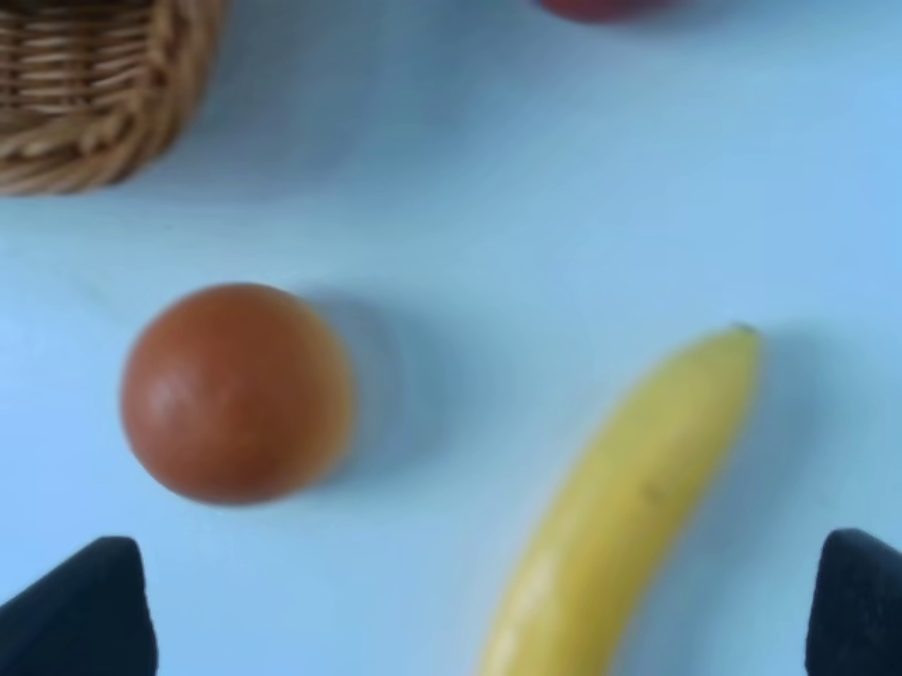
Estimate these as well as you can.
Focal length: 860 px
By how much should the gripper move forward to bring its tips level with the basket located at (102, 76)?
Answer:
7.7in
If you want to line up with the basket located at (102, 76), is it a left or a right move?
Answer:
left
